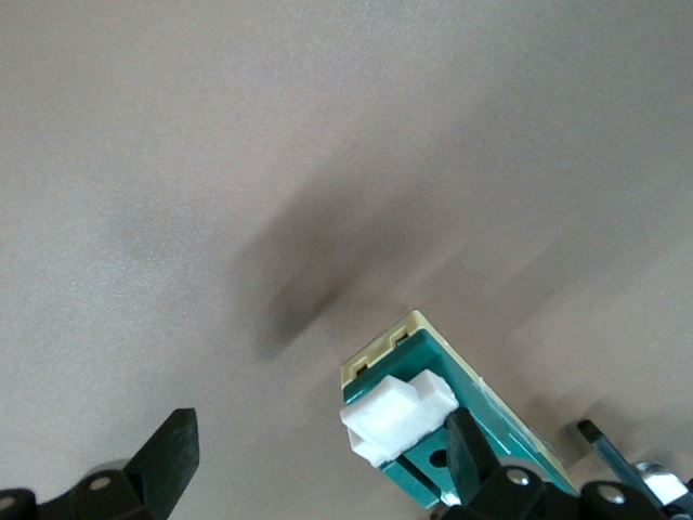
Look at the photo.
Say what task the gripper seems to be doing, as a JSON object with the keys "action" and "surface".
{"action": "holding or moving a boxy object", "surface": "plain grey"}
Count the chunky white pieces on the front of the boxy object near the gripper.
Just one.
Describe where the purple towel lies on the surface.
There's no purple towel in view.
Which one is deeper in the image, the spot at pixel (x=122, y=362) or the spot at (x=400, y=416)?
That's the spot at pixel (x=122, y=362).
